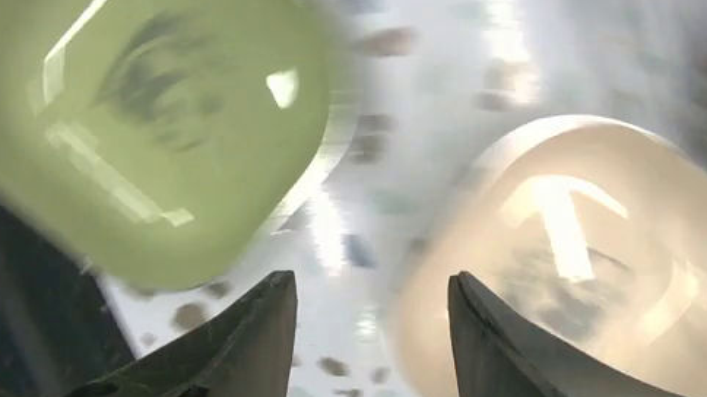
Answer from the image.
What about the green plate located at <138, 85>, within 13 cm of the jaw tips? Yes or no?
no
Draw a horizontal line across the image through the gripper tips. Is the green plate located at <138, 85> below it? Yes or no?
no
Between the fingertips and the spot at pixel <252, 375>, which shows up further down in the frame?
the spot at pixel <252, 375>
